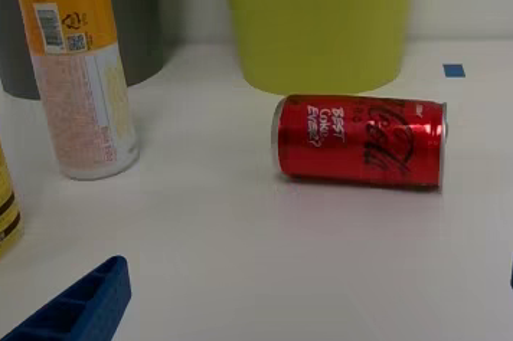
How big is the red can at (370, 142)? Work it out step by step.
Actual span ≈ 10.0 cm
Endpoints: (277, 136), (443, 147)
Span in the image = sqrt((443 - 277)^2 + (147 - 136)^2) = 166 px
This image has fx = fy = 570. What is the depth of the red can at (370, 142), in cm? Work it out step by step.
Depth = focal length * actual span / span in the image = 570 * 10.0 / 166 = 34.3 cm
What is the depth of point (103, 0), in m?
0.350
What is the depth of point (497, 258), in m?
0.290
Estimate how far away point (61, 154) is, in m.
0.374
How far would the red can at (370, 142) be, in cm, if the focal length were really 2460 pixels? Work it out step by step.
Depth = focal length * actual span / span in the image = 2460 * 10.0 / 166 = 148.2 cm
